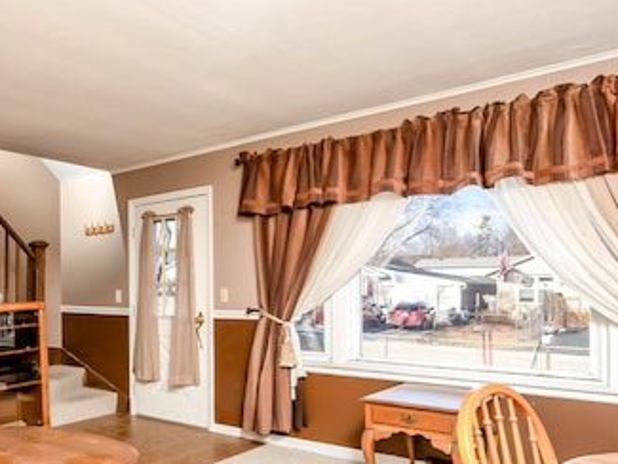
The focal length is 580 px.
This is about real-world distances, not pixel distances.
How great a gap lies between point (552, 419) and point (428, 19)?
2.20m

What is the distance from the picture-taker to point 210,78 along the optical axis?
3302 millimetres

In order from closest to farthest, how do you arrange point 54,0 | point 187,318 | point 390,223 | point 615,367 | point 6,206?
1. point 54,0
2. point 615,367
3. point 390,223
4. point 187,318
5. point 6,206

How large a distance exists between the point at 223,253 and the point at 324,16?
7.85 ft

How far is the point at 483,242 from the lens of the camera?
3.80m

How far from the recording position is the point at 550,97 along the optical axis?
343cm

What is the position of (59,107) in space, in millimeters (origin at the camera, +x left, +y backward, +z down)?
(1599, -3579, -802)

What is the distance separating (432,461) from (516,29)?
2457 millimetres

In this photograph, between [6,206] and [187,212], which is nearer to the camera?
[187,212]

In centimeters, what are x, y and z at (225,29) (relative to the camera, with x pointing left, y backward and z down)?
(40, -271, -91)

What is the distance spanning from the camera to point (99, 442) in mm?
2744

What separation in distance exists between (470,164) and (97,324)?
3774 mm

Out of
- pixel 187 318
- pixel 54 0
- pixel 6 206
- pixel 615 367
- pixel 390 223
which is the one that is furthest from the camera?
pixel 6 206

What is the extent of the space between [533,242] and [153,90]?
2.31 metres

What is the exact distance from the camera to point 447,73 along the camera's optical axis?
352cm

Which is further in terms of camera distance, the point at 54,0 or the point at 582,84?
the point at 582,84

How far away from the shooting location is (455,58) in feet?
10.8

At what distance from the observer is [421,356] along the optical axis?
3953mm

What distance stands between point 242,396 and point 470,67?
9.03 feet

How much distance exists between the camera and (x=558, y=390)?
3.42 m

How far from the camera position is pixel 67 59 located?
2881 mm

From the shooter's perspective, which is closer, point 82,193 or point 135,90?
point 135,90

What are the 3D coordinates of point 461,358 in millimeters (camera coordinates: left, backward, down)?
(-926, -3831, 812)
